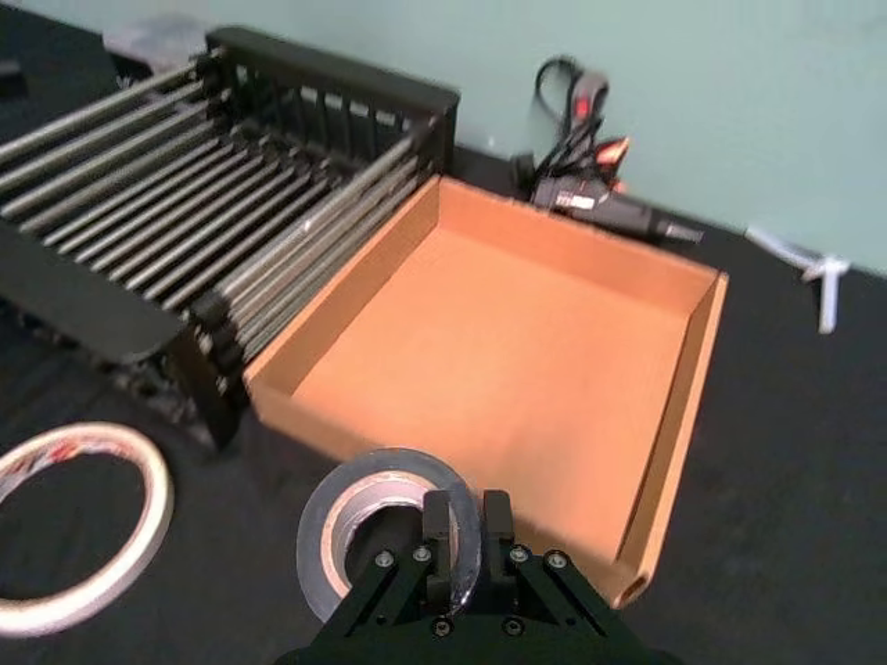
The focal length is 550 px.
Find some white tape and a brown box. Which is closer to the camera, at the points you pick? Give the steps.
White tape: at (47, 615), depth ~ 21.6 cm
Brown box: at (516, 342), depth ~ 33.7 cm
Depths: 21.6 < 33.7
Answer: white tape
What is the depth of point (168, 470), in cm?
27.1
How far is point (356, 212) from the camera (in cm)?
31.4
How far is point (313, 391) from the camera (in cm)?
30.5
